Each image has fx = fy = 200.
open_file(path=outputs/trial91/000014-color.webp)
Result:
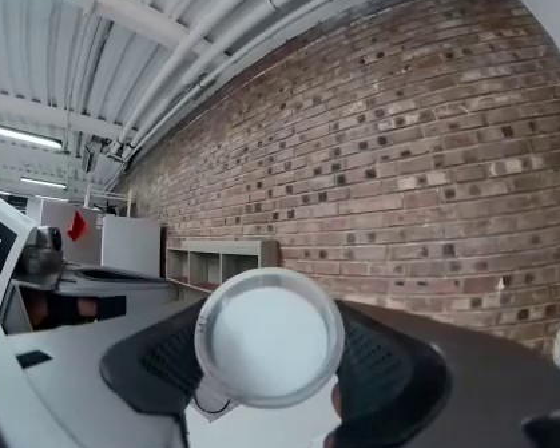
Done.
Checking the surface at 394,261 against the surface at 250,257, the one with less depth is the surface at 394,261.
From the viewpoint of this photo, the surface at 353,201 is 73.3 cm away.
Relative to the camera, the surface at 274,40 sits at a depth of 95.9 cm.
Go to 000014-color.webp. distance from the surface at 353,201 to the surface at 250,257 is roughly 56.0 cm
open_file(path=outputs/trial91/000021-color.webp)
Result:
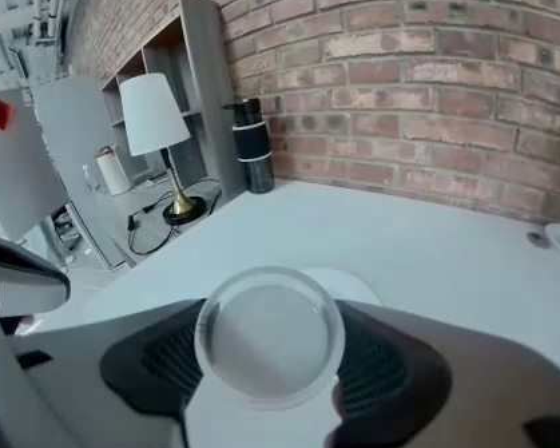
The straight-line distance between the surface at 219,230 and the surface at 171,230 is 14.9 cm.
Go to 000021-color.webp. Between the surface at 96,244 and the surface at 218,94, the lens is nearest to the surface at 218,94.
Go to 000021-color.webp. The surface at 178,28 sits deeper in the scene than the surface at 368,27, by 10.9 cm.
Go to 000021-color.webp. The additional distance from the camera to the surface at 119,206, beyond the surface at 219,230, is 23.4 cm.
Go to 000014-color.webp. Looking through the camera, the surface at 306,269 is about 83.8 cm away.
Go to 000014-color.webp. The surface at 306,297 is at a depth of 8.5 cm.
